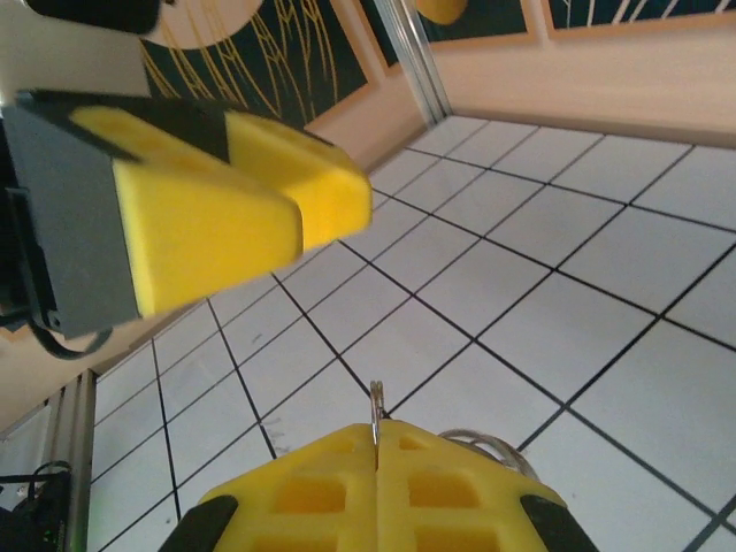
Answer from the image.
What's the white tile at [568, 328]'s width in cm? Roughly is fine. ~9 cm
